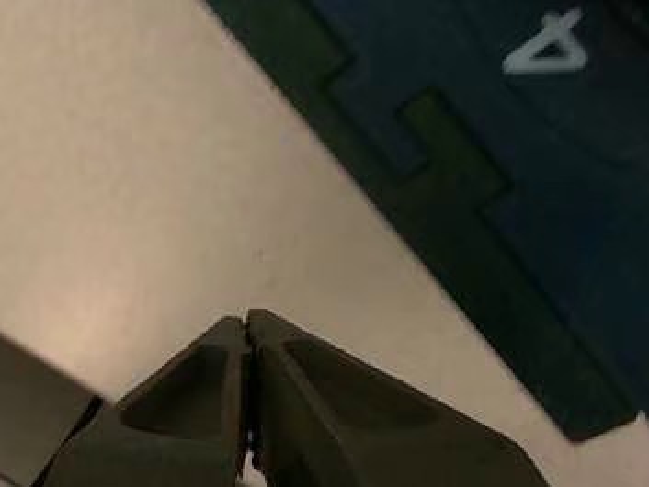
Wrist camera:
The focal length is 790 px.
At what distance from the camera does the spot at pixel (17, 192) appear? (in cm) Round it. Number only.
22
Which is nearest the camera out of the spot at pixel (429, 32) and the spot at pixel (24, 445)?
spot at pixel (429, 32)
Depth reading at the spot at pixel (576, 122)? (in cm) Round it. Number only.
10
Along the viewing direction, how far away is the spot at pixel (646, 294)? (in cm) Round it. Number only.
11
